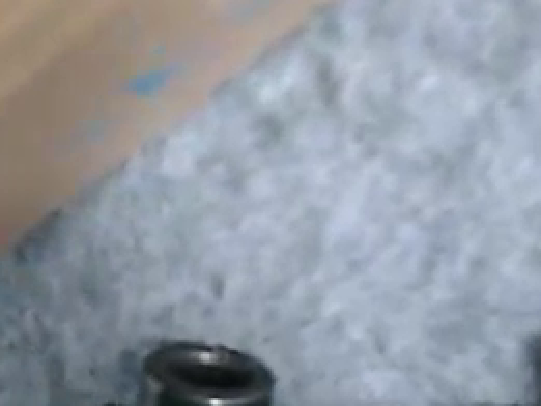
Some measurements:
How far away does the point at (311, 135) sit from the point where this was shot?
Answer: 11.5 centimeters.
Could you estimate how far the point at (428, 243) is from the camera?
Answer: 11.2 centimeters.
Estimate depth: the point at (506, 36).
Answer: 10.5 centimeters.
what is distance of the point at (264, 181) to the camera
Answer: 11.9 centimeters.
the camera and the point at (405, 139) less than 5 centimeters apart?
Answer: Nope.
